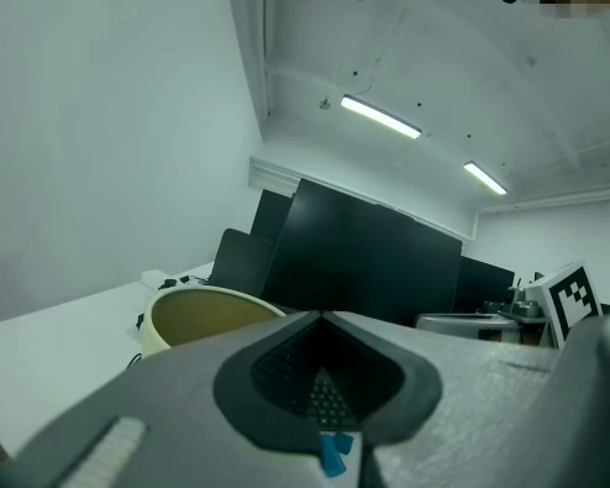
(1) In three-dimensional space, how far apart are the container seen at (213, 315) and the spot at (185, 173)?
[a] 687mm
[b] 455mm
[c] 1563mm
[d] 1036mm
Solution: c
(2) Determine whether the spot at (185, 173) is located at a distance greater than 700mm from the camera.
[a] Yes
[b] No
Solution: a
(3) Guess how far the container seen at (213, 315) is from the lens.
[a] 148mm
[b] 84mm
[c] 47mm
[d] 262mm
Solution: d
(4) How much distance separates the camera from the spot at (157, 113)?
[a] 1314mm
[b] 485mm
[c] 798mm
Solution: c
